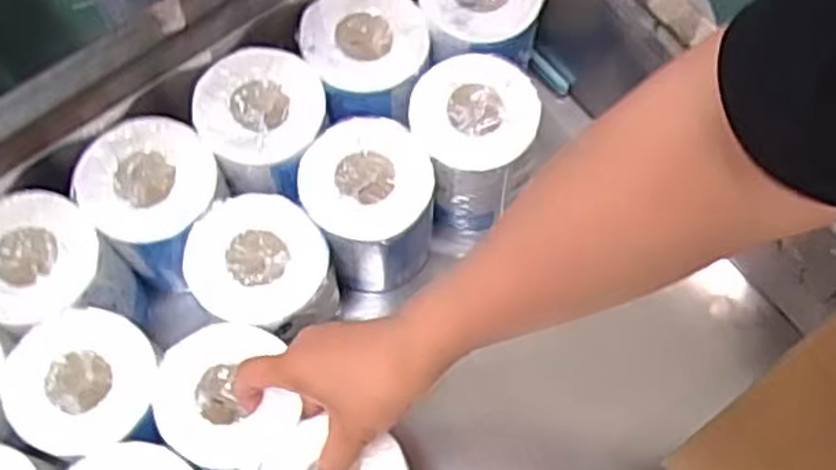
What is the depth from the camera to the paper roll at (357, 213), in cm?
63.7
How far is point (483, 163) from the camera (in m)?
0.60
